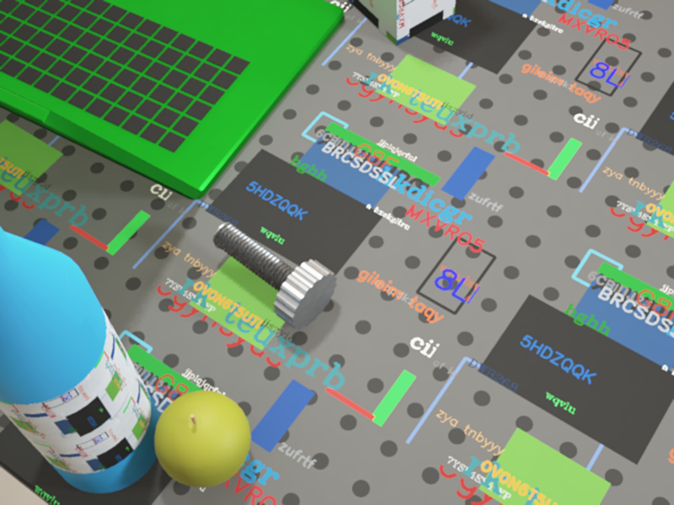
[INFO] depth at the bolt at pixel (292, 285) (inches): 25.1
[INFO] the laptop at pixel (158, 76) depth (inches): 31.2
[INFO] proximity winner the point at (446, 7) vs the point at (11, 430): point at (11, 430)
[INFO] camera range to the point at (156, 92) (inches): 30.8
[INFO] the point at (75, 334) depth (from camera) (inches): 18.3
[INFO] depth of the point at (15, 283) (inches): 17.1
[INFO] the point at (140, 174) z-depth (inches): 29.5
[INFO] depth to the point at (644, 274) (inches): 26.8
